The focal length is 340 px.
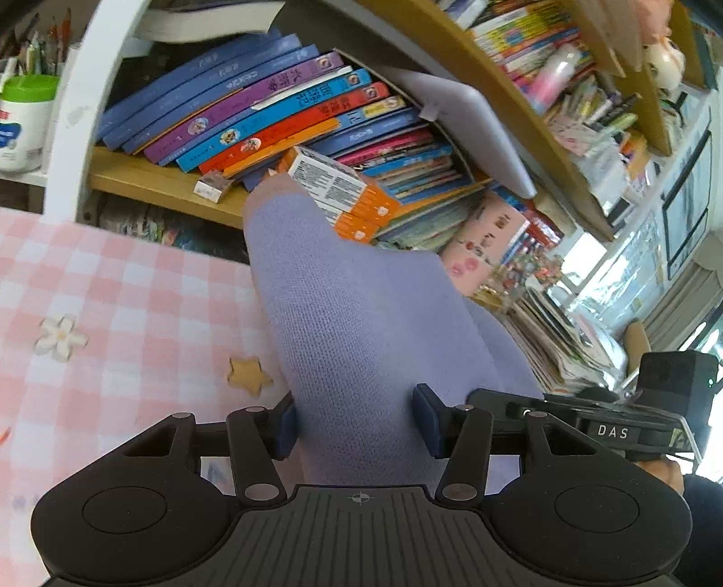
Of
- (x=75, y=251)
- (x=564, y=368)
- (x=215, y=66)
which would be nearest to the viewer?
(x=75, y=251)

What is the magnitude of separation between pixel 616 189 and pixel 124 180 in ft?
2.470

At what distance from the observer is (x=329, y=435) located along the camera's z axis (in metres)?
0.116

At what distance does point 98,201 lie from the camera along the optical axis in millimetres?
246

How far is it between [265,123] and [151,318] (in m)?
0.235

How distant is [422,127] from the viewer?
38.2cm

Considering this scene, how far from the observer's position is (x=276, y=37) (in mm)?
253

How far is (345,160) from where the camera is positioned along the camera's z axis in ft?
1.233

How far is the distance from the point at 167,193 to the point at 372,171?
247mm

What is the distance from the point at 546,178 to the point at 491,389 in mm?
546

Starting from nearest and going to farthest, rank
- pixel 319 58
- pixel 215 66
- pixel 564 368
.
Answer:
pixel 215 66
pixel 319 58
pixel 564 368

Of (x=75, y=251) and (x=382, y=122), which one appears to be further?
(x=382, y=122)

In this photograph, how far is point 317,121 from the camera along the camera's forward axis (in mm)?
333

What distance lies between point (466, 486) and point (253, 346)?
217 mm

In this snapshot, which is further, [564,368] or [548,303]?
[548,303]

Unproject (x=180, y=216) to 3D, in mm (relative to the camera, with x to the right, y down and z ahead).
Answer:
(-205, -108, 331)

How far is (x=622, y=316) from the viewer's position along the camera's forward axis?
2107 millimetres

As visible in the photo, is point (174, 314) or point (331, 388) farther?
point (174, 314)

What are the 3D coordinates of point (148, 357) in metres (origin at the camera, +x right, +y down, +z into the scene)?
(-0.138, 0.030, 0.185)

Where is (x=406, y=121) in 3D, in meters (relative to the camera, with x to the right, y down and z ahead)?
(0.054, -0.237, 0.369)

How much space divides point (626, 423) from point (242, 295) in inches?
11.87

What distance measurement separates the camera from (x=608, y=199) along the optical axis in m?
0.491

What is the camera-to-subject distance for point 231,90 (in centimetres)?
27.4
